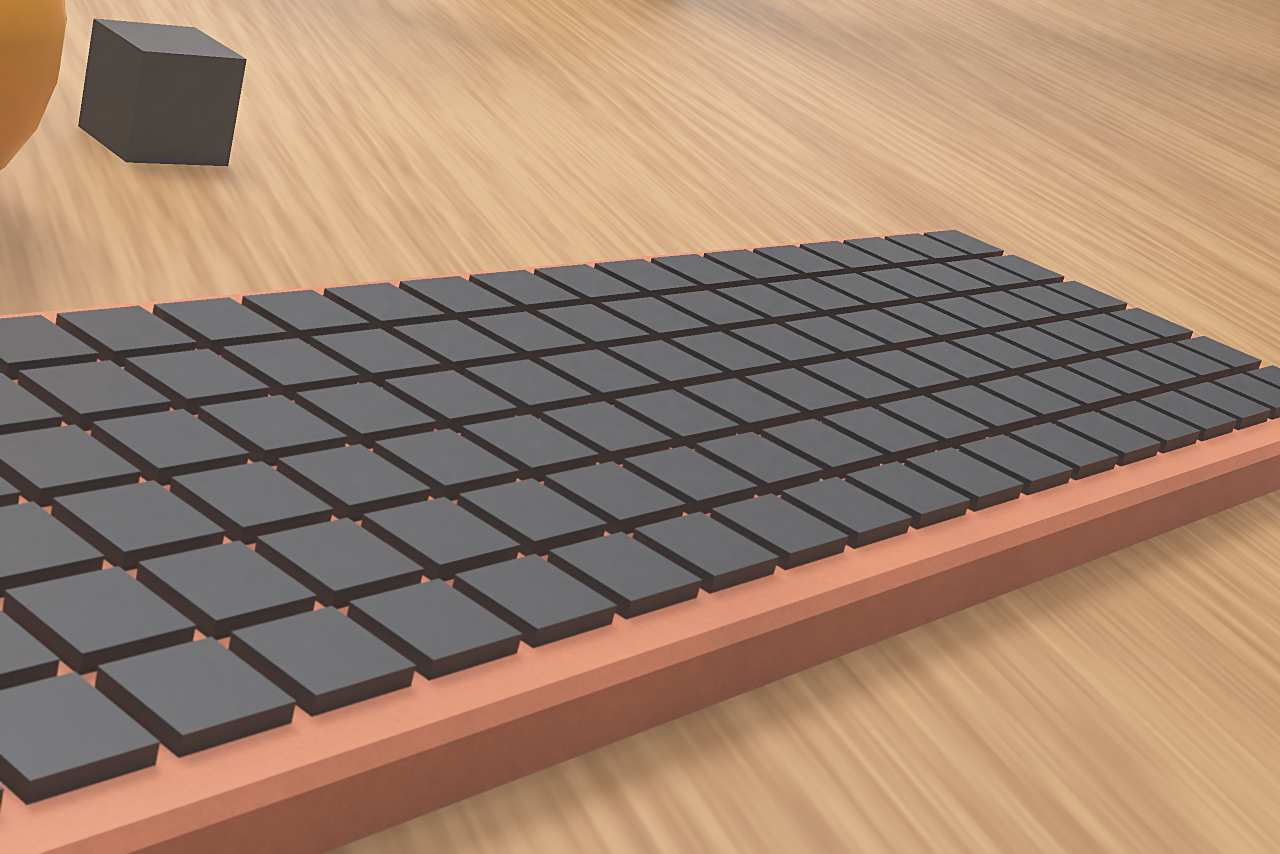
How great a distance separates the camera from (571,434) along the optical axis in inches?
12.82

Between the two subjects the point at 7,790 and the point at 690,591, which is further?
the point at 690,591

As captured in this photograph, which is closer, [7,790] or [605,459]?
[7,790]

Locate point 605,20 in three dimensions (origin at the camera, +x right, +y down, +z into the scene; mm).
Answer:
(-14, -168, 808)

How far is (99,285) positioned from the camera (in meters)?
0.38

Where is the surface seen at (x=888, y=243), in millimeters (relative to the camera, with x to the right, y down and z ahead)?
(63, -47, 498)

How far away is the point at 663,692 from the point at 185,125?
0.25m

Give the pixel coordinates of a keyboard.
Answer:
(542, 513)

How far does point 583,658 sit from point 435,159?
11.73 inches

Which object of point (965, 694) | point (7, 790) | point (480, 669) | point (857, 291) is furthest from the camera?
point (857, 291)

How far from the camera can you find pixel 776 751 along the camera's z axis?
27.7cm

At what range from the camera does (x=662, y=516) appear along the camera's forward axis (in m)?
0.30

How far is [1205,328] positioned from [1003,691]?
0.941 ft

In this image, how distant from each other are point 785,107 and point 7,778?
56.1cm

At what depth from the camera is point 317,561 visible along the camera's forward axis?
0.26 metres

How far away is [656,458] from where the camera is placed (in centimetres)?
32.2

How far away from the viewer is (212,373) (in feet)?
1.02

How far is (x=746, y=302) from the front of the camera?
41.9cm
